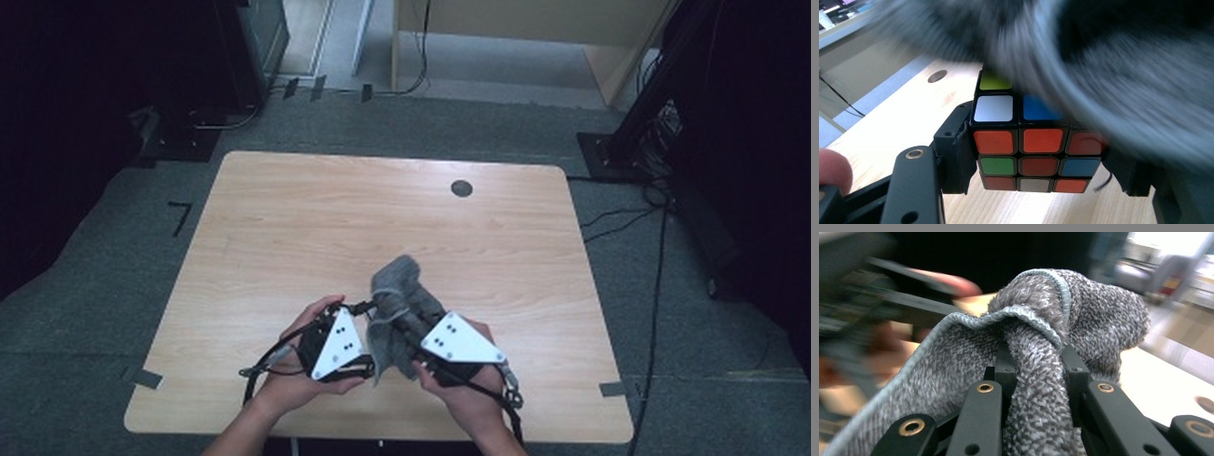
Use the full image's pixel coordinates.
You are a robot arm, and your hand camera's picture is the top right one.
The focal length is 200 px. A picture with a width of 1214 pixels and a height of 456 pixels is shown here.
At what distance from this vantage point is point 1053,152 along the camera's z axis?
90 millimetres

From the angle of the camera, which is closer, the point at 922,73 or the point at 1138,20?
the point at 1138,20

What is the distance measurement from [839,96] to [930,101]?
126.8cm

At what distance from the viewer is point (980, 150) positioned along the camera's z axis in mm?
90

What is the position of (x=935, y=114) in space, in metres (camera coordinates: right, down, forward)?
(-0.143, 0.004, 0.359)

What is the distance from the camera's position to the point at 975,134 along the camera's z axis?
8.4 centimetres

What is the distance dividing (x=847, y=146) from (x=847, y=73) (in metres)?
1.21

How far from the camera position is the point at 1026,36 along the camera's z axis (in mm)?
75

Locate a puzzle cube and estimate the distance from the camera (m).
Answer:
[1030, 140], 0.085 m

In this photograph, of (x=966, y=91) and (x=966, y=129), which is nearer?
(x=966, y=129)

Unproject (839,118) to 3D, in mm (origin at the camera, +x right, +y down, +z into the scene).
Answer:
(-1141, 45, 1291)

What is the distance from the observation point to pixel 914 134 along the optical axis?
336 millimetres

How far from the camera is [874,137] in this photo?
36.5 centimetres

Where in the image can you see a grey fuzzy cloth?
(1117,79)

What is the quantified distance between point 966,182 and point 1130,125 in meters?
0.07

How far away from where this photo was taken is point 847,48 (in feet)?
4.08

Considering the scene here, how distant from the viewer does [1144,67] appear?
0.07 m

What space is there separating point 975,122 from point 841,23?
1.65 meters

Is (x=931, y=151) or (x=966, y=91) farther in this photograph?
(x=966, y=91)
